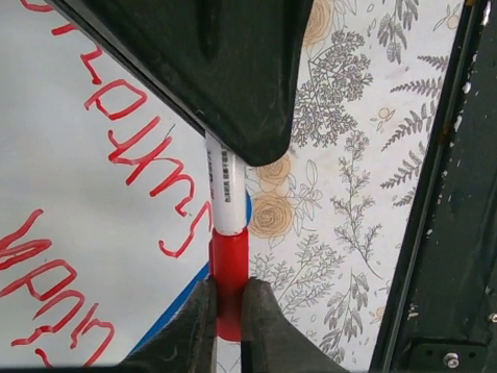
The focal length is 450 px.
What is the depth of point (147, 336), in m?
0.268
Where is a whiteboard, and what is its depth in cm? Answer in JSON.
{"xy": [2, 171], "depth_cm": 21.7}
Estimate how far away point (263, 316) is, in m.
0.102
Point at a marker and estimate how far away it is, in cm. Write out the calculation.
Location: (229, 250)
Edges: (212, 237), (247, 236)
Span in the image = √((247 - 212)² + (237 - 236)²) = 35 px
Actual span ≈ 1.1 cm
Depth = focal length × actual span / span in the image = 450 × 1.1 / 35 = 14.1 cm
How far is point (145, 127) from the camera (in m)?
0.276
